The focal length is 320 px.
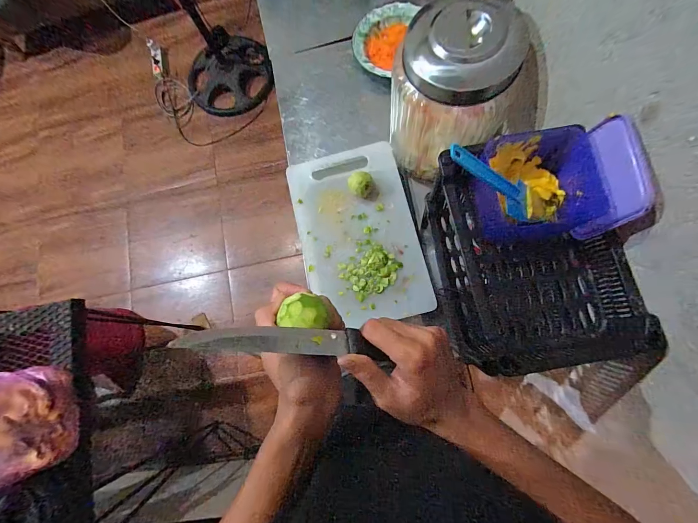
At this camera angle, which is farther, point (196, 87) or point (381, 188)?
point (196, 87)

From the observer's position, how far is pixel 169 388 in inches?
60.83

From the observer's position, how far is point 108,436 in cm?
140.8

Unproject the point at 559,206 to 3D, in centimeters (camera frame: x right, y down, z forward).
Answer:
(30.0, -7.9, 45.6)

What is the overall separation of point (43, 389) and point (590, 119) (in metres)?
1.08

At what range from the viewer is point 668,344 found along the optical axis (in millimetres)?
377

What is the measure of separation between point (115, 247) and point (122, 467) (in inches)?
40.58

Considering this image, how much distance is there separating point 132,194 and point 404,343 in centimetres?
191.5

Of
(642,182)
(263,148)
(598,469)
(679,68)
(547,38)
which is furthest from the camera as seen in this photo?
(263,148)

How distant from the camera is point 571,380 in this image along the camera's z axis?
0.59m

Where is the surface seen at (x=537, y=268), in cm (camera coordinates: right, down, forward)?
(26.5, 1.0, 45.0)

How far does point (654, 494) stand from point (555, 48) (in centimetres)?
65.6

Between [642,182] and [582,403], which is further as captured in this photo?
[582,403]

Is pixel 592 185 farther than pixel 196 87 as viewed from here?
No

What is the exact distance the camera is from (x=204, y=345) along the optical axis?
8.20 inches

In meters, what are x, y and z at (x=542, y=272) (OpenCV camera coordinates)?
(0.271, 0.015, 0.448)

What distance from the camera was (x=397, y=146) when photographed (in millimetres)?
660

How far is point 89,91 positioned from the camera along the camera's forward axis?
1.97 metres

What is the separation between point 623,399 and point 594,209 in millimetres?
297

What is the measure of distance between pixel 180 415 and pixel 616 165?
1.83 meters

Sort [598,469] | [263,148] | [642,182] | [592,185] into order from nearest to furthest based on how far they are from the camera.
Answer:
[642,182] < [592,185] < [598,469] < [263,148]

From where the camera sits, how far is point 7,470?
0.62m

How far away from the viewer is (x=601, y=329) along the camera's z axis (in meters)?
0.43
